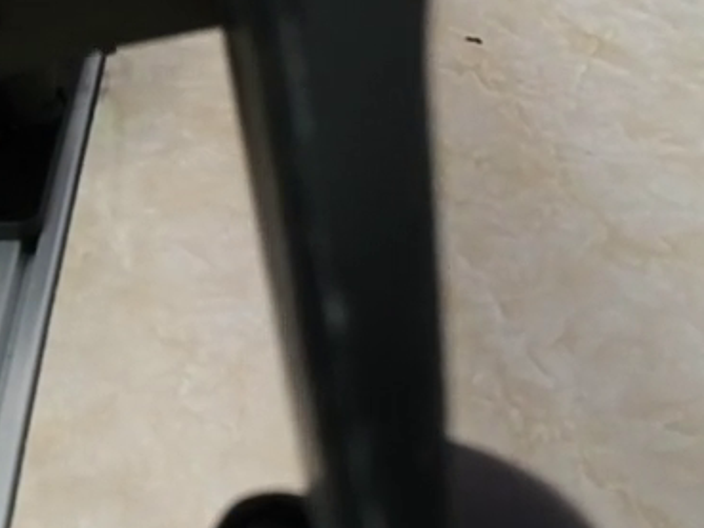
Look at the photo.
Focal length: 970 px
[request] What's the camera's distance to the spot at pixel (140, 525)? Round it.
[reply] 0.33 meters
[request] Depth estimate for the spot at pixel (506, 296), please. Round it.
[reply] 0.43 meters
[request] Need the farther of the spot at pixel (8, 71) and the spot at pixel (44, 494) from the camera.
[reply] the spot at pixel (44, 494)
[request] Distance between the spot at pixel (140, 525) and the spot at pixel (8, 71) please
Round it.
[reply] 0.25 meters
